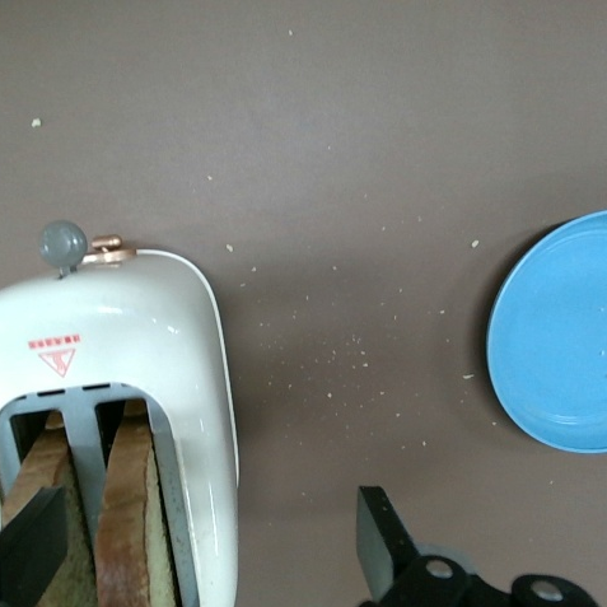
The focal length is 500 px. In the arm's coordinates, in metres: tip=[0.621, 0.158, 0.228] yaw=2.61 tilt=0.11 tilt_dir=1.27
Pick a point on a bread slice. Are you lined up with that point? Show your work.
Bread slice: at (131, 547)
Spot straight below the gripper: (219, 394)
Gap right in the image ≈ -0.032 m
Gap up in the image ≈ -0.030 m
Image right, in the arm's axes = (cos(yaw), sin(yaw)) = (cos(2.61), sin(2.61)) = (-0.862, 0.507)
Image up, in the arm's axes = (-sin(yaw), cos(yaw)) = (-0.507, -0.862)
Move = gap right × image right + gap up × image up = -0.032 × (-0.862, 0.507) + (-0.030) × (-0.507, -0.862) = (0.043, 0.010) m
Goal = tip + move = (0.621, 0.158) + (0.043, 0.010) = (0.664, 0.168) m
Distance to move = √(0.043² + 0.010²) = 0.044 m
Lined up (within 0.02 m)? 0.044 ≥ 0.02, so no
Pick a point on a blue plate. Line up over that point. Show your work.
Blue plate: at (566, 342)
Spot straight below the gripper: (219, 394)
Gap right in the image ≈ 0.284 m
Gap up in the image ≈ -0.020 m (measured in the arm's xy plane; from this camera angle, the point appears above the landing spot)
Image right, in the arm's axes = (cos(yaw), sin(yaw)) = (cos(2.61), sin(2.61)) = (-0.862, 0.507)
Image up, in the arm's axes = (-sin(yaw), cos(yaw)) = (-0.507, -0.862)
Move = gap right × image right + gap up × image up = 0.284 × (-0.862, 0.507) + (-0.020) × (-0.507, -0.862) = (-0.235, 0.161) m
Goal = tip + move = (0.621, 0.158) + (-0.235, 0.161) = (0.386, 0.319) m
Distance to move = √((-0.235)² + 0.161²) = 0.285 m
Lined up before the move (within 0.02 m)? 0.285 ≥ 0.02, so no
